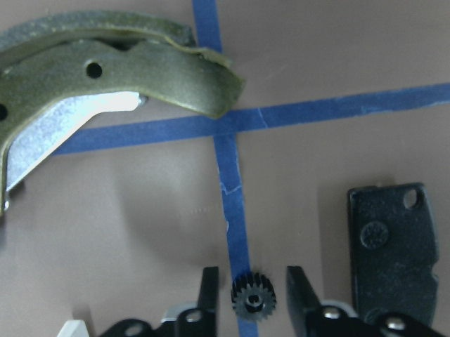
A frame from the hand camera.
Does moving the olive-green shoe located at 106,63 to the image centre require increasing its x-coordinate?
yes
Picture this frame reflected across its horizontal center line. On which side of the small black bearing gear located at 252,300, left or right, does the olive-green shoe located at 106,63 land?
left
